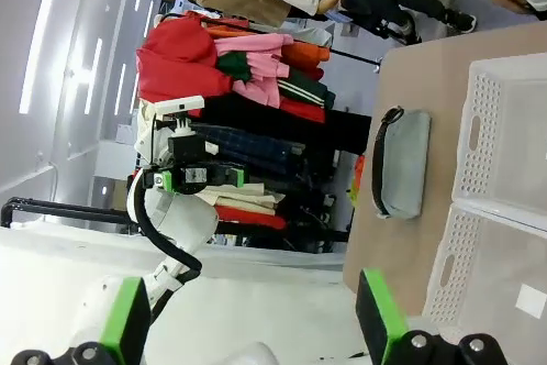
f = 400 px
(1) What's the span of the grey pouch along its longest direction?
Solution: About 8.1 inches
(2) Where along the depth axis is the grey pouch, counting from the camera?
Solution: About 29.1 inches
